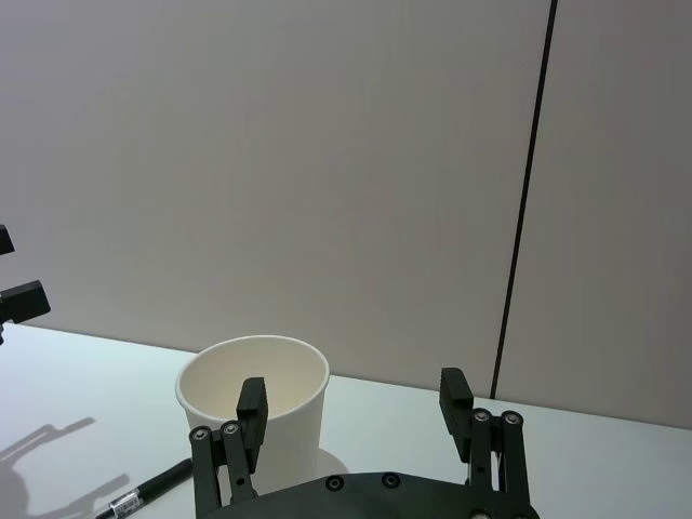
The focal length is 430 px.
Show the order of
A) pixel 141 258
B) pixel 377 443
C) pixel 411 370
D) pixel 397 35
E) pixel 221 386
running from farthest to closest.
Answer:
pixel 141 258
pixel 411 370
pixel 377 443
pixel 397 35
pixel 221 386

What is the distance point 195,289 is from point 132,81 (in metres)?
0.210

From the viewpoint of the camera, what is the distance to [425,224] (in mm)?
360

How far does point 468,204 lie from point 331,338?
0.613 ft

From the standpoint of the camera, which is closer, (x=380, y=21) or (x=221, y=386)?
(x=221, y=386)

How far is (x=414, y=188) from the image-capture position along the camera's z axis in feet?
1.158

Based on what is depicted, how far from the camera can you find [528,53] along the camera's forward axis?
0.299 metres

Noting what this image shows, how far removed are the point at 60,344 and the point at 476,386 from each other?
0.455 m

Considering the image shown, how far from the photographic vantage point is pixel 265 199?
1.294 feet

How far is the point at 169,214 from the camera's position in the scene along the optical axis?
42.9 centimetres

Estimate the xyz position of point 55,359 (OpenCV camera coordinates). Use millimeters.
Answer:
(-312, 108, 456)

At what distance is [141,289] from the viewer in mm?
472

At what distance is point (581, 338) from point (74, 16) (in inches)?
21.04

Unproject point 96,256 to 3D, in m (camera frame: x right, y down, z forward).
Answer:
(-0.277, -0.004, 0.473)

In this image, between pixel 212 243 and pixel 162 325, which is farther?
pixel 162 325

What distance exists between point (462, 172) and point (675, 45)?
0.153 m

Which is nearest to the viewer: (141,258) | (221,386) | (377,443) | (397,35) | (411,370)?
(221,386)

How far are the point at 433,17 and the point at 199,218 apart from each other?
0.273m

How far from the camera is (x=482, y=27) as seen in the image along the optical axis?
301 mm

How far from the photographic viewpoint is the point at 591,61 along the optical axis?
28.9 cm

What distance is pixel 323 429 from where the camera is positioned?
1.209ft

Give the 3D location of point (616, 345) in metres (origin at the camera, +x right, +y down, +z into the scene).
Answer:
(0.226, 0.071, 0.350)

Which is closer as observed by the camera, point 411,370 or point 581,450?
point 581,450
